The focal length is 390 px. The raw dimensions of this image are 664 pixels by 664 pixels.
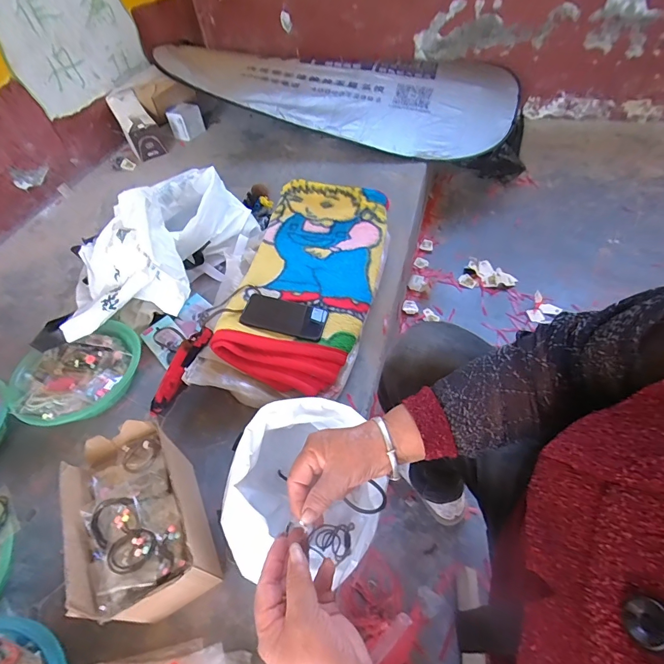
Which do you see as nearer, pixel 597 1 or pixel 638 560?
pixel 638 560

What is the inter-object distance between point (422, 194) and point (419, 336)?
91.6 centimetres

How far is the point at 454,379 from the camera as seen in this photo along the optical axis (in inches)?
15.58

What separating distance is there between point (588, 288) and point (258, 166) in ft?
3.82

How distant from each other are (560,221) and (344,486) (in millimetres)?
1397

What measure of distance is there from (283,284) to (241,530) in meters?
0.51

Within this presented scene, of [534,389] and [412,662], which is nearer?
[534,389]

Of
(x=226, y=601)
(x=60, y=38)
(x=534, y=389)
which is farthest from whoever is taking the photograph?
(x=60, y=38)

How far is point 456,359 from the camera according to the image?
1.490 feet

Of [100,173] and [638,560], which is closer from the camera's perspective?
[638,560]

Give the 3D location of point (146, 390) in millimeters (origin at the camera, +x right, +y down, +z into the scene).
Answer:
(-377, 120, 796)

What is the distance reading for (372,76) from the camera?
62.75 inches

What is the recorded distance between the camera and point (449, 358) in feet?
1.50

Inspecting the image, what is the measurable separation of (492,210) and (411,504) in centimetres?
114.2

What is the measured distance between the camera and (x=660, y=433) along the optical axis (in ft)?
0.76

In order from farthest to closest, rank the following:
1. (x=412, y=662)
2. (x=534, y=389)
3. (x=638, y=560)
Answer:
(x=412, y=662)
(x=534, y=389)
(x=638, y=560)

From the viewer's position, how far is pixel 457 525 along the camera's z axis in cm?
76.4

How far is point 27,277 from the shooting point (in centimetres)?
109.3

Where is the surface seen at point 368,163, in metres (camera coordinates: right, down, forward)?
(0.125, -0.579, 1.339)

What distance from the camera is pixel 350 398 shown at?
0.76 m

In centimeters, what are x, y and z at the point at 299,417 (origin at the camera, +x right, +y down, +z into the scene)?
(-4.7, 12.5, 57.4)

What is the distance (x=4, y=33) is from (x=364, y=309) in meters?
1.36

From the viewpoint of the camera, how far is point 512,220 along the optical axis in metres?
1.42
